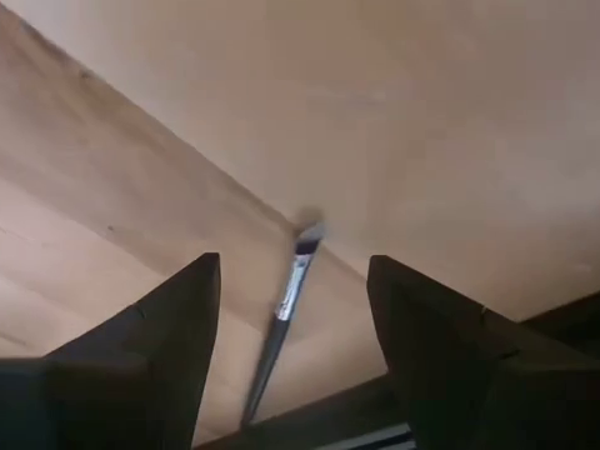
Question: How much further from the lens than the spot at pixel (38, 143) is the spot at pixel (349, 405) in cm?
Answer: 7.5

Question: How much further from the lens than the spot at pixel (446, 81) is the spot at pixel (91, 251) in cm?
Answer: 4.3

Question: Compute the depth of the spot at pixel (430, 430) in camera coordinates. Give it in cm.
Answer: 7.9

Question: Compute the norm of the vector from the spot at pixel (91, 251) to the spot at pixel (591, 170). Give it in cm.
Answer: 14.0

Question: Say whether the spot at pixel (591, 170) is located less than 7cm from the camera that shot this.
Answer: No

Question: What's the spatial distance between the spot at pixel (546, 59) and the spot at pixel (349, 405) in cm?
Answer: 14.6

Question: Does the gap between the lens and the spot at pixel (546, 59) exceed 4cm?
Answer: Yes

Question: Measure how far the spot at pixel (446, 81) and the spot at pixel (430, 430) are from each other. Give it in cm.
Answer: 6.9

